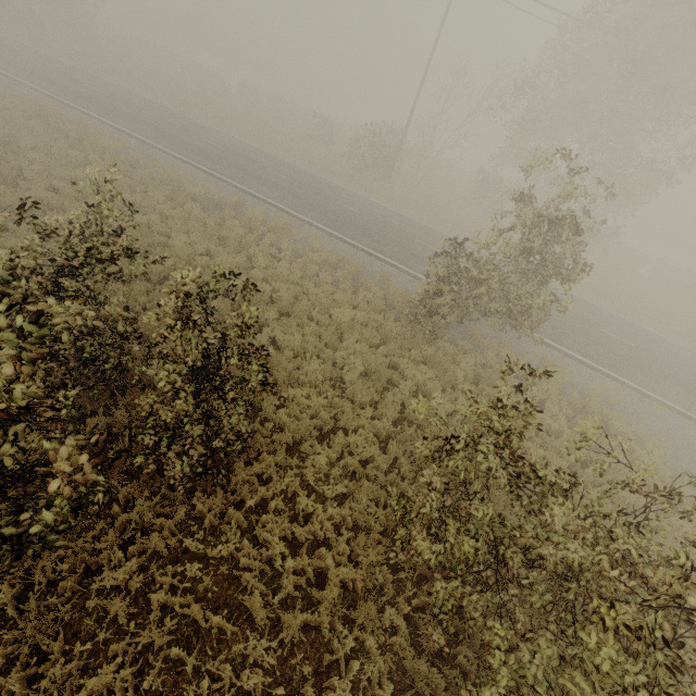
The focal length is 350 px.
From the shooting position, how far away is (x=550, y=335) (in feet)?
48.2

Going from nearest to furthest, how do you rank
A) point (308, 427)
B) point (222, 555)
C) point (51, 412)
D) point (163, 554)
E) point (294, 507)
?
1. point (51, 412)
2. point (163, 554)
3. point (222, 555)
4. point (294, 507)
5. point (308, 427)

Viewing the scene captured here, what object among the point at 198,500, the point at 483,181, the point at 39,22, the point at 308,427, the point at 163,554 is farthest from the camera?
the point at 39,22

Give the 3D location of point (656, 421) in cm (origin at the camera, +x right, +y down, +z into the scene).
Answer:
(1093, 260, 1234)

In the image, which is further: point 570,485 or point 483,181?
point 483,181

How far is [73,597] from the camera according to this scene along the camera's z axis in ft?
16.4

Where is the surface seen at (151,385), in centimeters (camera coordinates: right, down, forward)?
(-444, 85, 788)

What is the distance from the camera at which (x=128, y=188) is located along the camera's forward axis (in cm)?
1385

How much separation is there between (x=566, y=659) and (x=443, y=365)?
770cm

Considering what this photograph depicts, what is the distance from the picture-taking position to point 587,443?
13.9 ft

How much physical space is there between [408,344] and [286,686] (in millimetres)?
8388

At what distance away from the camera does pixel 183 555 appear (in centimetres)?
573

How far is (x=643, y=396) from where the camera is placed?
1333 cm

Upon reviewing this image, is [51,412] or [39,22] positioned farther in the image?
[39,22]

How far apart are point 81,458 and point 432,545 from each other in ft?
14.0

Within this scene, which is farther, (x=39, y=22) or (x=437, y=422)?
(x=39, y=22)

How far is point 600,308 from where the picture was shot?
18906 millimetres

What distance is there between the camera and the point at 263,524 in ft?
21.0

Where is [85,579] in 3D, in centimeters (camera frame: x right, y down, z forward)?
(-391, 344, 518)

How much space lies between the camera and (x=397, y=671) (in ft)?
17.6
